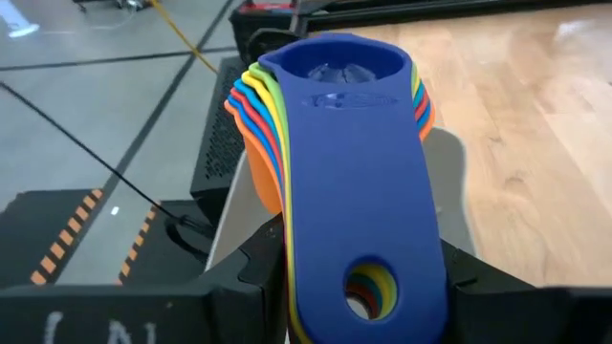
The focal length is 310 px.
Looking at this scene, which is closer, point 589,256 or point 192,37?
point 589,256

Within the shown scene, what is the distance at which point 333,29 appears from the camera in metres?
0.477

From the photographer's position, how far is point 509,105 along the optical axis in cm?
31.1

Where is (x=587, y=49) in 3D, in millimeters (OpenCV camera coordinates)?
(321, -145, 352)

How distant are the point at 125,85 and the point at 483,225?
2.461m

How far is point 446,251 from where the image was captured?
0.241ft

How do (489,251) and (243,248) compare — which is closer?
(243,248)

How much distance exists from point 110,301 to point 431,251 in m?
0.063

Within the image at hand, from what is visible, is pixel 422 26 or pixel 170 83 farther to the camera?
pixel 170 83

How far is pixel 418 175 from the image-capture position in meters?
0.082

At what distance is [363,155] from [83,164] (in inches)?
75.67

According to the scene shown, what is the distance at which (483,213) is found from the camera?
0.782 feet

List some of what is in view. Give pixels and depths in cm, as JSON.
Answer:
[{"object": "measuring cups", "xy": [334, 114], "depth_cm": 9.2}]

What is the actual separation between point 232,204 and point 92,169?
1.750m

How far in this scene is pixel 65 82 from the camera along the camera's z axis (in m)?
2.318

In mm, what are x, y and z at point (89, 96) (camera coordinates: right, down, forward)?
(-1507, -542, 2113)

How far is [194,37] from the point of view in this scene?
8.201 ft

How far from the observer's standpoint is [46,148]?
5.782 feet
